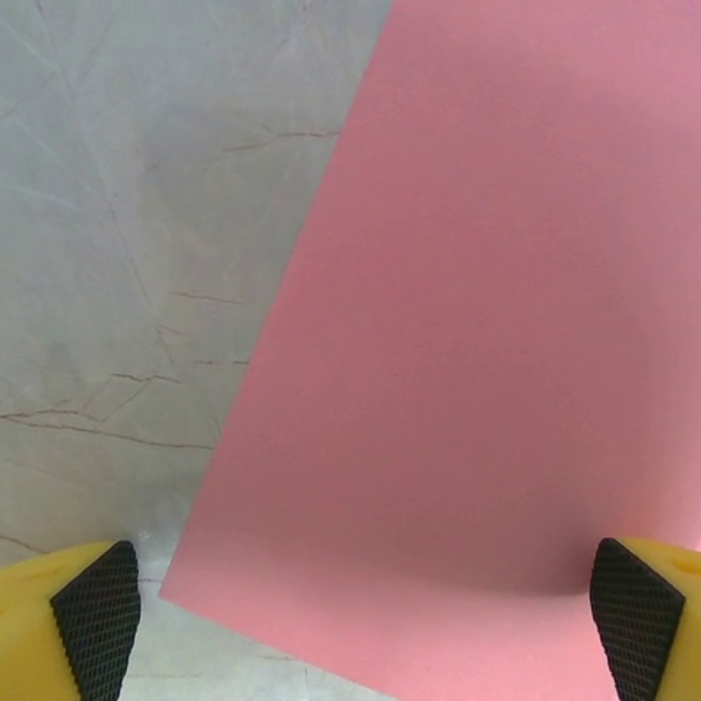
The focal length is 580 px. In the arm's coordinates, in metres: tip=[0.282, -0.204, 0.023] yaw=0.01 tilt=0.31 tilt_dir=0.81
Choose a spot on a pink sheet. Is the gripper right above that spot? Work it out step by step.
Pink sheet: pixel (560, 288)
Where the gripper would land: (360, 554)
Gap right in the image ≈ 0.033 m
Gap up in the image ≈ 0.045 m
Image right, in the arm's axes = (cos(yaw), sin(yaw)) = (cos(0.01), sin(0.01)) = (1.000, 0.010)
Image up, in the arm's axes = (-sin(yaw), cos(yaw)) = (-0.010, 1.000)
Move = gap right · image right + gap up · image up = 0.033 · (1.000, 0.010) + 0.045 · (-0.010, 1.000) = (0.033, 0.045) m
Goal = tip + move = (0.282, -0.204) + (0.033, 0.045) = (0.315, -0.159) m
Distance to move = √(0.033² + 0.045²) = 0.056 m
Lined up (within 0.02 m)? 0.056 ≥ 0.02, so no
